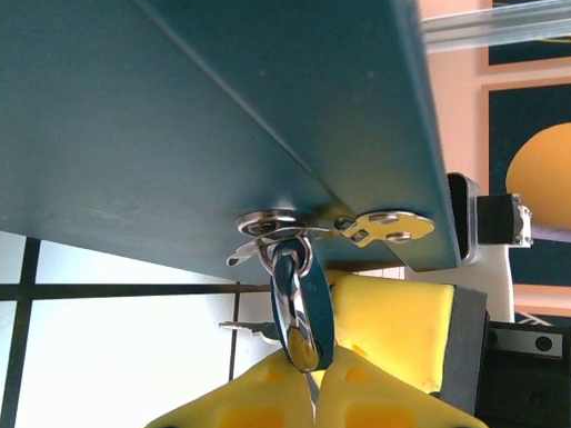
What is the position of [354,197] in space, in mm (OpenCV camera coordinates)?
(13, -3, 81)

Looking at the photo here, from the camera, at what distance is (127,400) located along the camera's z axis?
0.14 meters

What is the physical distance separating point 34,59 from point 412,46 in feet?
0.12

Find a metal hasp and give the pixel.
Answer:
[383,228]

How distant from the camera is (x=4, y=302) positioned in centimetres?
10.3

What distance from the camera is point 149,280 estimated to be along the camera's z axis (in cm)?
14.5

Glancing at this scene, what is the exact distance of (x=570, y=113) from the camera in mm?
639

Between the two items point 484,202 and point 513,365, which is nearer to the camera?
point 513,365

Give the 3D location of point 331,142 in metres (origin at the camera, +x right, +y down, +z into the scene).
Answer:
(0.006, -0.010, 0.061)

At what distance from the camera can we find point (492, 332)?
17.5cm

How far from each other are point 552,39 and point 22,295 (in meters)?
0.80

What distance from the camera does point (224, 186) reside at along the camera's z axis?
7.5cm

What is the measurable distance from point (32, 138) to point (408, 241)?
8.7 cm

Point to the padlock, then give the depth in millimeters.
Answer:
(294,307), 88 millimeters

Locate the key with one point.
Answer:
(247,328)

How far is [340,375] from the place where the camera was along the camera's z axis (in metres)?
0.08

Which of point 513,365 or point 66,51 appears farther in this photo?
point 513,365

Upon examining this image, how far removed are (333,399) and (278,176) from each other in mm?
37

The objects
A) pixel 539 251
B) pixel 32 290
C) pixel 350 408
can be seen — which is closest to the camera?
pixel 350 408

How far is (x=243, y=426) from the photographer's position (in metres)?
0.07
